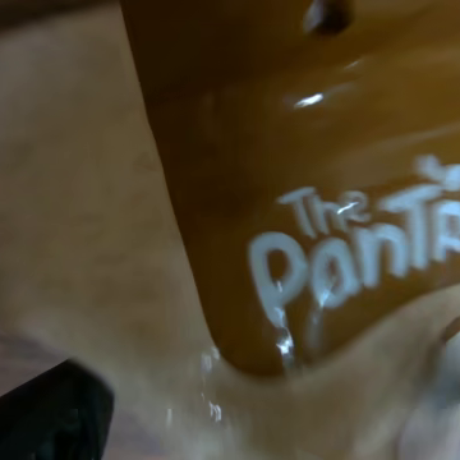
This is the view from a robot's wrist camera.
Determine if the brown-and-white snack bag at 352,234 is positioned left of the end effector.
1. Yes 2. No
2
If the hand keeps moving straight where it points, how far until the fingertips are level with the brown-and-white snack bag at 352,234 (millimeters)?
18 mm
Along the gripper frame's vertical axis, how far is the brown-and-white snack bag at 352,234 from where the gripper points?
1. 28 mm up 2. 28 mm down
1
